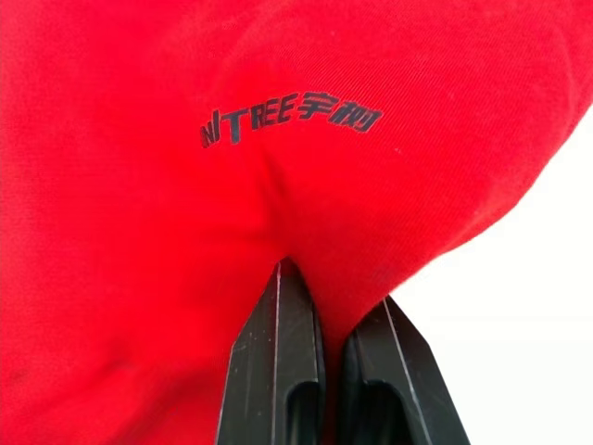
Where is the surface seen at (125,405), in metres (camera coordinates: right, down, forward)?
(-0.047, 0.051, 0.099)

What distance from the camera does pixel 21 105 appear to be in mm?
107

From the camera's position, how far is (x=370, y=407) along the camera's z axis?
60 millimetres

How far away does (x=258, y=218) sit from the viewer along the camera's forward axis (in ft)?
0.318

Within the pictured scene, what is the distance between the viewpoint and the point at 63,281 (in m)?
0.103

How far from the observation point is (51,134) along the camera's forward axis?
10.8 centimetres

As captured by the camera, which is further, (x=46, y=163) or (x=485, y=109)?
(x=46, y=163)

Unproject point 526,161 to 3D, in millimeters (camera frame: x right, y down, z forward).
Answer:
(45, -11, 70)

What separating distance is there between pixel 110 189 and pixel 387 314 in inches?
3.46

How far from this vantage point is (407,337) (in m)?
0.063

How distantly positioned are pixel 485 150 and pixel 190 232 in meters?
0.078

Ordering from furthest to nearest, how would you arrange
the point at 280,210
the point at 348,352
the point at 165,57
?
the point at 165,57 > the point at 280,210 > the point at 348,352

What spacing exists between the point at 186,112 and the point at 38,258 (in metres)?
0.060

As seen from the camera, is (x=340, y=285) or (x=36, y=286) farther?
(x=36, y=286)

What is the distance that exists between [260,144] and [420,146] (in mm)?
40

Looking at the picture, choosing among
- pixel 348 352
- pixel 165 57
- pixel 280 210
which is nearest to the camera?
pixel 348 352

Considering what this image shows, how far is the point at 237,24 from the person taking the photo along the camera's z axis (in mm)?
107

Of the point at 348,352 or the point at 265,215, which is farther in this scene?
the point at 265,215

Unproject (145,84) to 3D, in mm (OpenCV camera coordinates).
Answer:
(-49, -43, 117)

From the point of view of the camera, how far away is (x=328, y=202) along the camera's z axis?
7.2 cm

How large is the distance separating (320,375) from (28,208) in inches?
3.82

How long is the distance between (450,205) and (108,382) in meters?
0.101

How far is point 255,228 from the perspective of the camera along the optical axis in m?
0.098
